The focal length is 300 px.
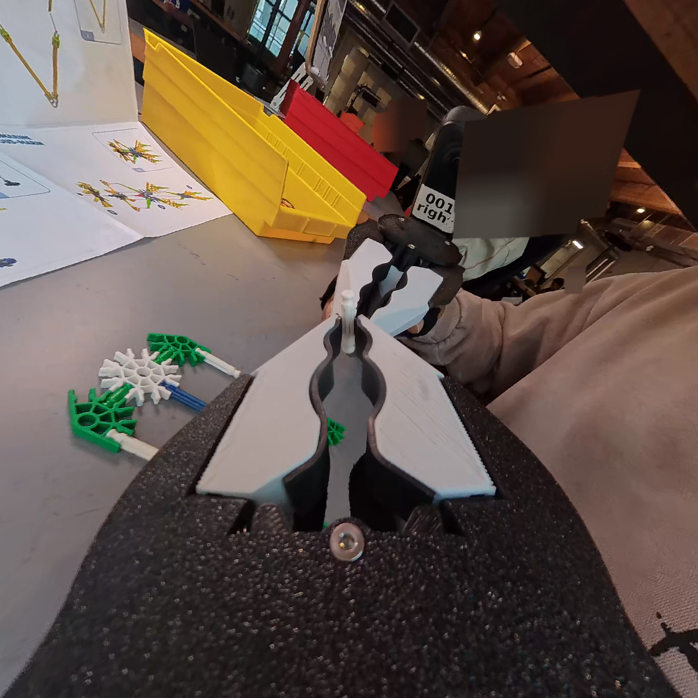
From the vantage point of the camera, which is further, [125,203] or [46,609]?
[125,203]

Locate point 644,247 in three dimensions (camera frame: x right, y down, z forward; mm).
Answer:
(4879, -1680, 4953)

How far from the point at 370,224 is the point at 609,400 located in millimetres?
255

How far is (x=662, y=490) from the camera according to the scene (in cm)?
20.4

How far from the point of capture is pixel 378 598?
45 mm

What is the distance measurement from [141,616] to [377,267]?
19.2cm

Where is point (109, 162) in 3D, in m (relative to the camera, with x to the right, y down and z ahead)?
(-0.251, -0.196, 0.320)

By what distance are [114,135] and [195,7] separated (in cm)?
387.7

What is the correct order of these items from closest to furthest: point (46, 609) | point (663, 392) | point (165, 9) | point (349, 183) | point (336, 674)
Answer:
point (336, 674)
point (46, 609)
point (663, 392)
point (349, 183)
point (165, 9)

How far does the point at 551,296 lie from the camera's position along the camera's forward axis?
1.354 ft

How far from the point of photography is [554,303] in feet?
1.311

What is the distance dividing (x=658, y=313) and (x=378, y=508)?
322mm

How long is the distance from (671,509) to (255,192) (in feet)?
1.576

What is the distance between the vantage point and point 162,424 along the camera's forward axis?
6.53 inches

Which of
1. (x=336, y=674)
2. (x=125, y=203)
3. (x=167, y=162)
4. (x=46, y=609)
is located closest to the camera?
(x=336, y=674)

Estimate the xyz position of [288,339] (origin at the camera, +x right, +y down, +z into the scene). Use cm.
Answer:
(-5.7, -0.9, 28.6)

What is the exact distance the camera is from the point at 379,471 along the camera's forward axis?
7.1 centimetres

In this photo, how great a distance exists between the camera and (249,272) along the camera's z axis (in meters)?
0.330

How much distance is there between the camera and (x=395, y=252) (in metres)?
0.235

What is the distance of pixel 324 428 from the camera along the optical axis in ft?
0.256

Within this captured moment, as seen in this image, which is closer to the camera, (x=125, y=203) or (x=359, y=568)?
(x=359, y=568)

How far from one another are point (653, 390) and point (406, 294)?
228mm

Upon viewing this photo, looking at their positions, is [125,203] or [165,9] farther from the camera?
[165,9]
